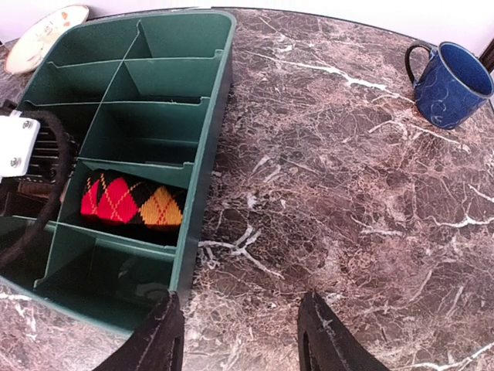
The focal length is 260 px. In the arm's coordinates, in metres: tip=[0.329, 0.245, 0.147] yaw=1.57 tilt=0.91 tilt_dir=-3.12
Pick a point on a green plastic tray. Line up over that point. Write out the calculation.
Green plastic tray: at (136, 86)
Going straight down, the gripper lands at: (245, 313)
Gap right in the image ≈ -0.119 m
Gap up in the image ≈ 0.224 m
Image right, in the arm's axes = (cos(yaw), sin(yaw)) = (cos(1.57), sin(1.57)) = (0.001, 1.000)
Image up, in the arm's axes = (-sin(yaw), cos(yaw)) = (-1.000, 0.001)
Move = gap right × image right + gap up × image up = -0.119 × (0.001, 1.000) + 0.224 × (-1.000, 0.001) = (-0.224, -0.119) m
Goal = tip + move = (0.329, 0.245) + (-0.224, -0.119) = (0.105, 0.126) m
Distance to move = √((-0.224)² + (-0.119)²) = 0.254 m
Lined up to begin with (within 0.02 m)? 0.254 ≥ 0.02, so no
